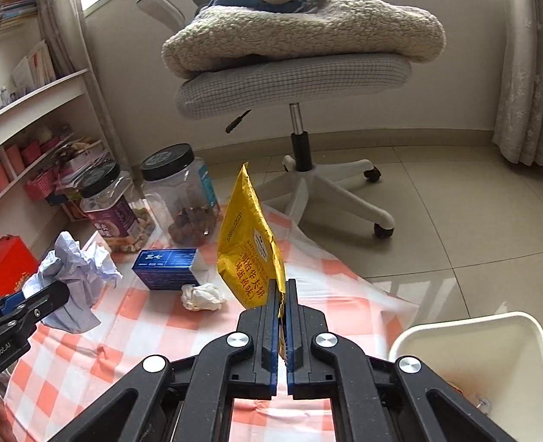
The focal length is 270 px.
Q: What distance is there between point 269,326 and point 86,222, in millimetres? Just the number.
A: 1518
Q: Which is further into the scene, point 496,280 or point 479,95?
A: point 479,95
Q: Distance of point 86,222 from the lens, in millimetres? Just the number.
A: 1212
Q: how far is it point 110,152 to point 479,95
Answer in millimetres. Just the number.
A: 1928
